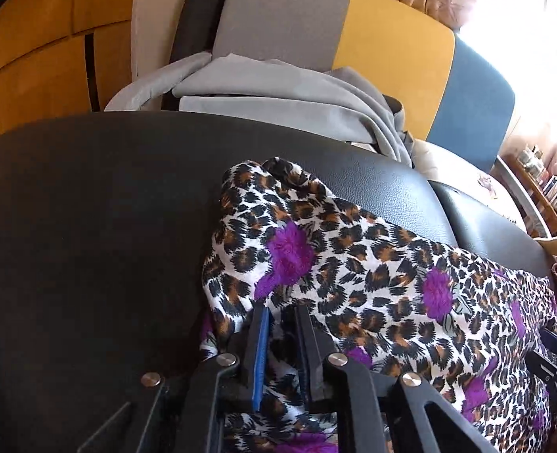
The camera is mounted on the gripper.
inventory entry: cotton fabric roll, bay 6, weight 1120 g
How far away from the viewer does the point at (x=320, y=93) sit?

Approx. 468 mm.

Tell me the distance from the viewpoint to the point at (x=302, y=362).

Approx. 77 mm.

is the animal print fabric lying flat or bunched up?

it's bunched up, with lots of wrinkles and folds.

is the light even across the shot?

no, the top right corner is very bright and washed out while the black surface on the left is quite dark.

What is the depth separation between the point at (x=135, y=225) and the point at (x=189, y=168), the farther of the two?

Approx. 46 mm.

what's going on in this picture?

black gripper fingers are at a crumpled leopard print cloth with purple flowers on a black padded surface, with a grey cloth and some coloured panels behind it.

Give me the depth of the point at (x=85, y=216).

Approx. 142 mm.

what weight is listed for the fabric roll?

the fabric roll is listed at 1120 g.

